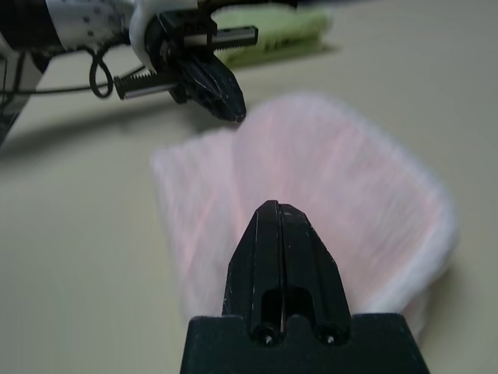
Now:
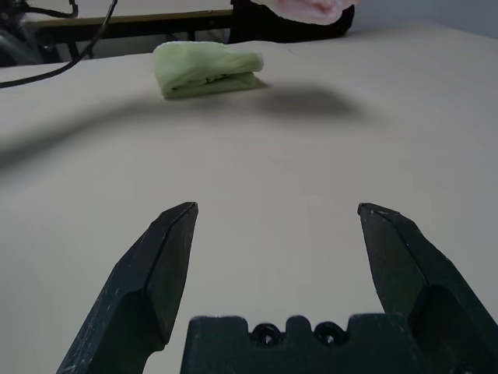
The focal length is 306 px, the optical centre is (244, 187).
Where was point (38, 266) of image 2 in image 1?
[77, 252]
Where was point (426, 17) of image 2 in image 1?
out of view
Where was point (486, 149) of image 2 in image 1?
out of view
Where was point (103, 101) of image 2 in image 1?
hidden
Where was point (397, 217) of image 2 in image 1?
on the gripper
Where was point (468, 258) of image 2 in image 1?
out of view
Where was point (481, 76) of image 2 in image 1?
out of view
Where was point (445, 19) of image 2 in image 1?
out of view
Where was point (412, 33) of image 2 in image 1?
out of view
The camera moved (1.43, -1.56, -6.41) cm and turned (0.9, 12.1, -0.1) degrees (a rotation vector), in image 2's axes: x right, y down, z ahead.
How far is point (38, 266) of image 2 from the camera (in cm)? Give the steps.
Match in image 1: (77, 252)
Lens distortion: small
With the camera's turn undone = (77, 252) rotated by (-0.9, -12.1, 0.1) degrees = (-20, 267)
Shift in x = -20 - 38 = -58 px
Pixels from centre = -20 - 244 = -264 px
Depth = (focal length * move right - pixels from centre * move ahead) / shift = (306 * 1.43 - (-264) * (-6.41)) / (-58) = (437.58 - 1692.24) / (-58) = -1254.66 / (-58) = 21.6 cm
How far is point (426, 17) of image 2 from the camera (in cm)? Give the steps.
Match in image 1: out of view, so can't triangulate
Depth by eye ~ 100.0 cm
